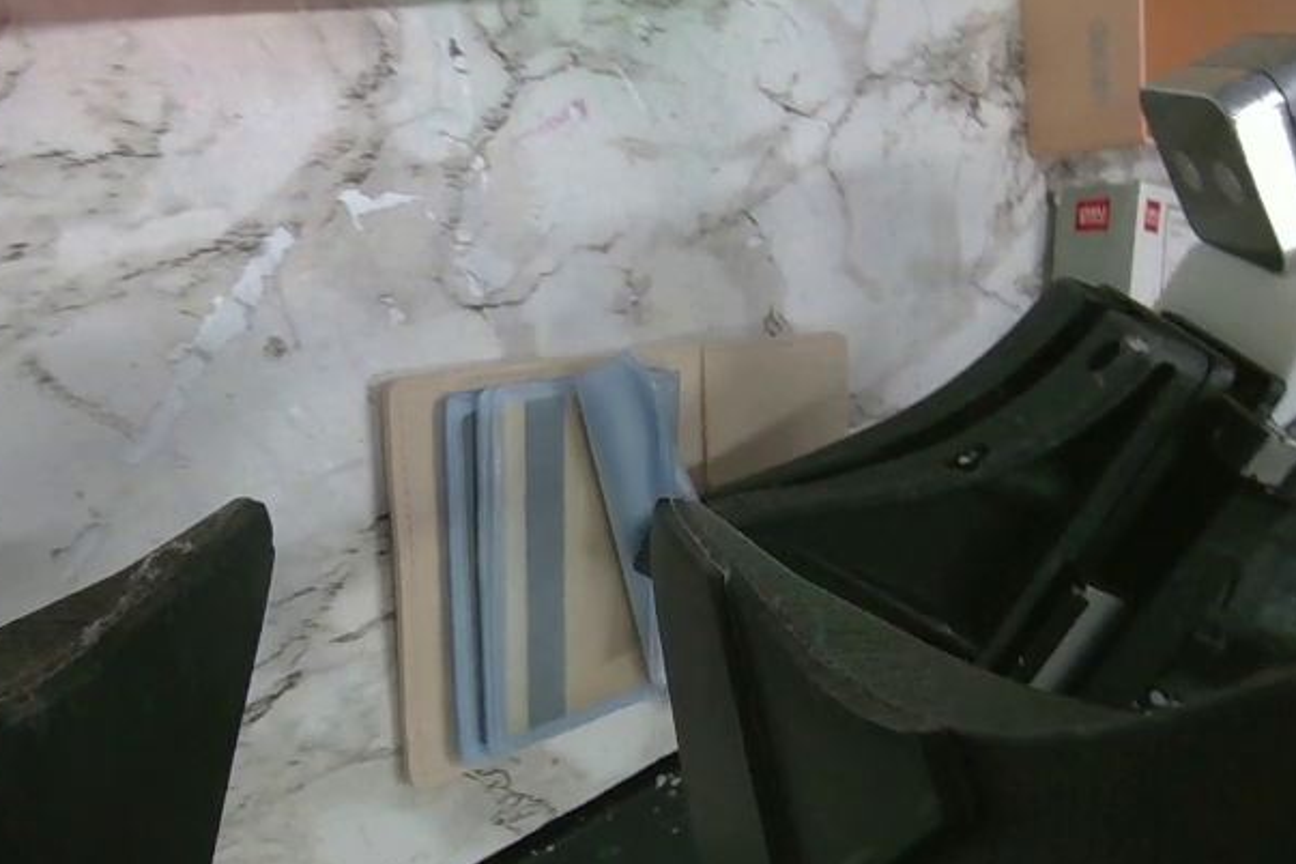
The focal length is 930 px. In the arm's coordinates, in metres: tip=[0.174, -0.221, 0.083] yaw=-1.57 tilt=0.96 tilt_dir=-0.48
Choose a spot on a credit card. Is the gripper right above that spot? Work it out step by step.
Credit card: at (549, 544)
Where the gripper would land: (292, 469)
Error right in the image ≈ 0.063 m
Error up in the image ≈ -0.023 m
Image right, in the arm's axes = (cos(yaw), sin(yaw)) = (cos(-1.57), sin(-1.57)) = (0.001, -1.000)
Image up, in the arm's axes = (-sin(yaw), cos(yaw)) = (1.000, 0.001)
Move = error right × image right + error up × image up = 0.063 × (0.001, -1.000) + (-0.023) × (1.000, 0.001) = (-0.023, -0.063) m
New position = tip + move = (0.174, -0.221) + (-0.023, -0.063) = (0.151, -0.284) m
Distance to move = √((-0.023)² + (-0.063)²) = 0.067 m
Lined up (within 0.02 m)? 0.067 ≥ 0.02, so no
